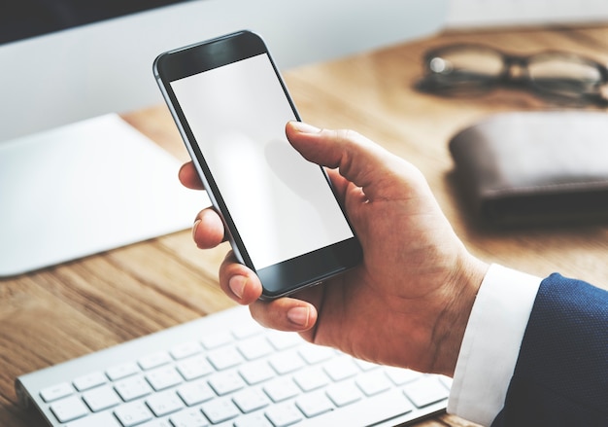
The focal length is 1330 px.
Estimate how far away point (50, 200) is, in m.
0.770
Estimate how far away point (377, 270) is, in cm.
67.1
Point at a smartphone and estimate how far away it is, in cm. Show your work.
Position in the image: (256, 163)
Opposite edges: (194, 45), (317, 282)
Span in the image = √((317 − 194)² + (282 − 45)²) = 267 px
True span ≈ 13.2 cm
Distance = focal length × true span ÷ span in the image = 1330 × 13.2 ÷ 267 = 65.8 cm
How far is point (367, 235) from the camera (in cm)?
67.5
